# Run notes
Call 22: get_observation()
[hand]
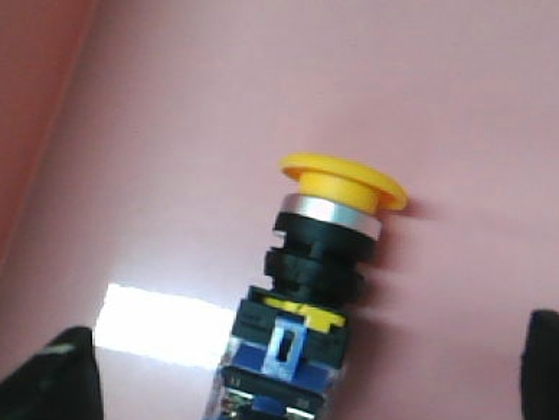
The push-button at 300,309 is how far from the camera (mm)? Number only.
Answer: 187
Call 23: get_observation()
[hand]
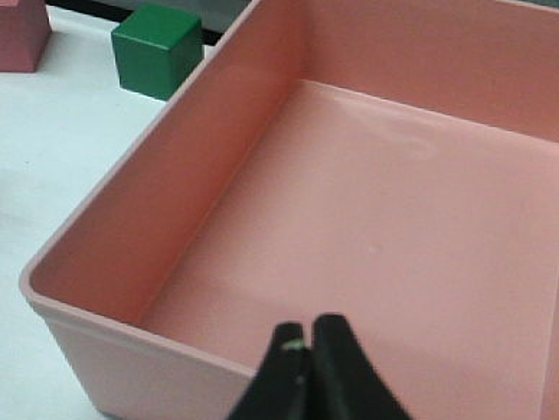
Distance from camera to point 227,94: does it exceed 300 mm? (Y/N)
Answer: Y.
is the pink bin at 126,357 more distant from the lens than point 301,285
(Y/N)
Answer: N.
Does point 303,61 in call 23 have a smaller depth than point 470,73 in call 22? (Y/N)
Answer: N.
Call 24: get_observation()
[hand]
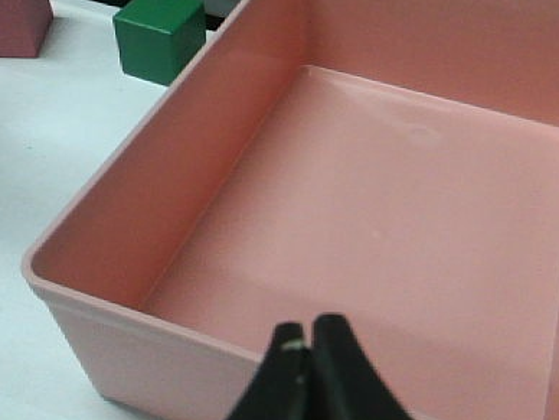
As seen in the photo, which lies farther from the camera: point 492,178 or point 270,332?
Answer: point 492,178
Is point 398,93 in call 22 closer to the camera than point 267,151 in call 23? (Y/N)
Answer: Y.
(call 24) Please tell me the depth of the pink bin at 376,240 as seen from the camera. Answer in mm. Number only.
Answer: 433
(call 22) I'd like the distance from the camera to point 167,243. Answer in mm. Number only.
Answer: 231
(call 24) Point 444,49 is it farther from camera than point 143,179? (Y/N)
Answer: Y.
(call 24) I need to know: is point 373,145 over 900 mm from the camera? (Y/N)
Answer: N.
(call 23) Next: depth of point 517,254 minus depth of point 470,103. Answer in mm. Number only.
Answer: -75
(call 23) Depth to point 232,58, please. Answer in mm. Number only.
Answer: 429
